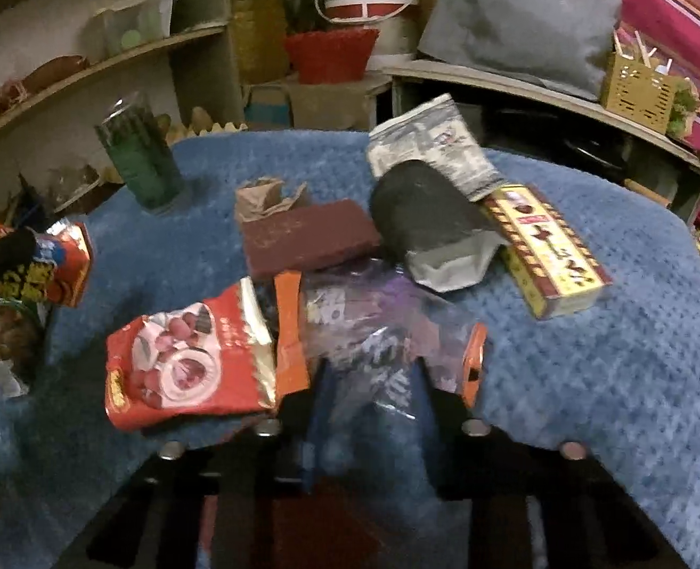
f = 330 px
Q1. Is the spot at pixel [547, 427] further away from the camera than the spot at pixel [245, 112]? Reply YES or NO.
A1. NO

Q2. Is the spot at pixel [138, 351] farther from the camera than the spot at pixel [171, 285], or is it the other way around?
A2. spot at pixel [171, 285]

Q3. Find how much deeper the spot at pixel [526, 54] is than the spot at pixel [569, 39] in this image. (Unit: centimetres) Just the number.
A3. 9.1

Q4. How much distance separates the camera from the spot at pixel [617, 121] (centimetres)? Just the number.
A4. 39.9

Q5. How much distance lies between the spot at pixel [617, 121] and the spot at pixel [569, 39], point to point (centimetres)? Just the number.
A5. 19.8

